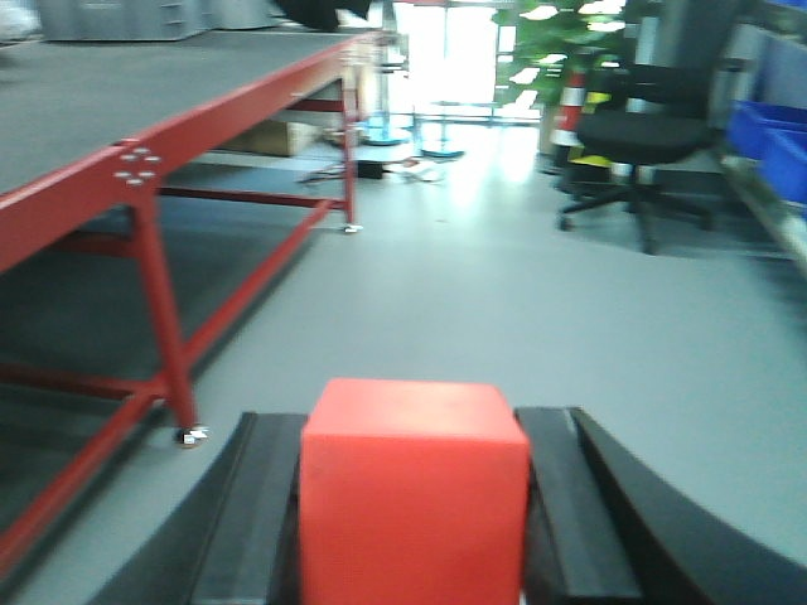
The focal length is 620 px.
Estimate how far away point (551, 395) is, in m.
1.695
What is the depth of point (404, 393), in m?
0.101
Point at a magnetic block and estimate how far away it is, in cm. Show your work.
Position in the image: (416, 466)
Edges: (300, 491), (526, 491)
Size in the image = 526 - 300 = 226 px
Real size ~ 3.3 cm
Depth = focal length * real size / size in the image = 620 * 3.3 / 226 = 9.1 cm
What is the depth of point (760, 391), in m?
1.699
